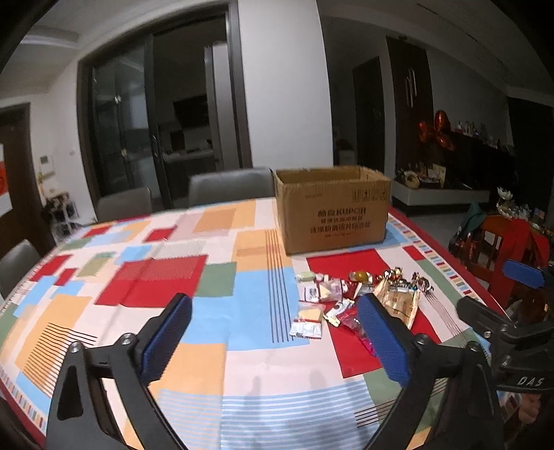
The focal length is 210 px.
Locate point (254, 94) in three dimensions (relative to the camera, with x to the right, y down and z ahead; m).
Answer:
(-0.136, -0.972, 1.231)

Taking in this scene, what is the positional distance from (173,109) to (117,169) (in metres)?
2.20

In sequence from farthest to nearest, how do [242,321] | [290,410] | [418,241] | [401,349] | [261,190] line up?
[261,190]
[418,241]
[242,321]
[290,410]
[401,349]

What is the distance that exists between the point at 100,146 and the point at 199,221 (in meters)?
1.69

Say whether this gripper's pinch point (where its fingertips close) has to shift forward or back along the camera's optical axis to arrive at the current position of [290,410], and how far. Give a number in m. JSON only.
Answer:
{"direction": "forward", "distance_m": 0.043}

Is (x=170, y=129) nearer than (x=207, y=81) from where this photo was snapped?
No

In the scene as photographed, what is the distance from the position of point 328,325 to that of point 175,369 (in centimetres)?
22.4

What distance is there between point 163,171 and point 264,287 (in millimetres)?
1574

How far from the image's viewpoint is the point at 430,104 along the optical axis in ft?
5.86

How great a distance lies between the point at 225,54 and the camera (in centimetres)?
119.0

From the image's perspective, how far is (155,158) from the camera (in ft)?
4.76

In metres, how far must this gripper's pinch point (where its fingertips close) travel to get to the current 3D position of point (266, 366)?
0.16

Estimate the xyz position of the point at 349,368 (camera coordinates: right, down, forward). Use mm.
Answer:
(92, 163, 212)

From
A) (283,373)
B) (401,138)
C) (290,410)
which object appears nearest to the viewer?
(290,410)

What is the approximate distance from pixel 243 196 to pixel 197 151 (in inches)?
116.79

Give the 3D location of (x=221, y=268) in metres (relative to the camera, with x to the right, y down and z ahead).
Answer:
(-0.110, 0.069, 0.427)

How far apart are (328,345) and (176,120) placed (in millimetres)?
4028

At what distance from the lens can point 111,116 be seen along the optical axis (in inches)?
48.31

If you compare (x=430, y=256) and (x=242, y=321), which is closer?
(x=242, y=321)

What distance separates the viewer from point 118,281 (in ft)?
1.29

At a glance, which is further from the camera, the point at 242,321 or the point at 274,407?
the point at 242,321

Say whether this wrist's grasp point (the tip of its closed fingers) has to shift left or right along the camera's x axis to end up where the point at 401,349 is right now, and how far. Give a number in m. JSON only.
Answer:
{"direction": "right", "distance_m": 0.047}

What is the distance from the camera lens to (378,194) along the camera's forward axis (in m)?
0.39

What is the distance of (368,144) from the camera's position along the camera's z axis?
2.86 meters

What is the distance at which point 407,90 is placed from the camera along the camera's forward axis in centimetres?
172.2

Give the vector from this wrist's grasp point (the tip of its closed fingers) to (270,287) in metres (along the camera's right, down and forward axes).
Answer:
(-0.006, 0.057, 0.234)

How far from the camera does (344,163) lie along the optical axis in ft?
11.28
